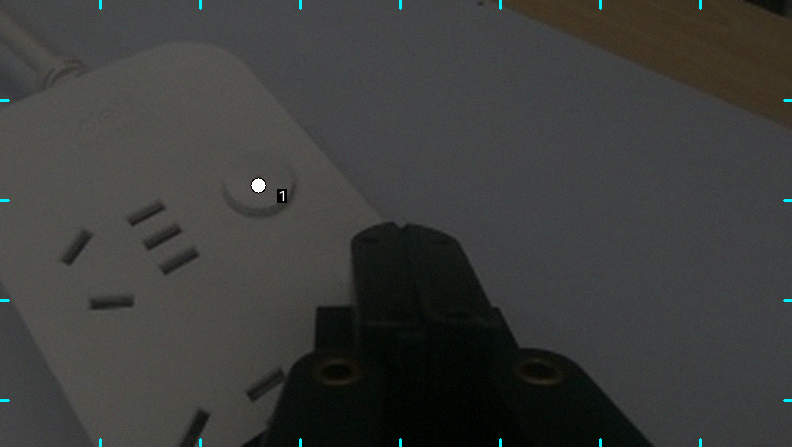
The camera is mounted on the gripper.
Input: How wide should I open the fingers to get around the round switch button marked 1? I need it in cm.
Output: 1.4 centimetres
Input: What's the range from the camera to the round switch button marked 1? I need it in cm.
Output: 12.1 centimetres
